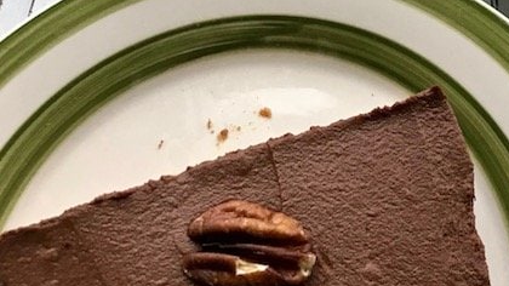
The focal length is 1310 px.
Guess how far the pecan garnish at pixel (247, 250) is from the lens. Round it.
Answer: 33 centimetres
Guess how far pixel (270, 80) is from the lens. Round it.
Answer: 39 centimetres
Guess how far pixel (223, 219) is from the lens. Round it.
Answer: 33 centimetres
Guess how far pixel (473, 41) is from the lens. Round it.
Answer: 37 centimetres
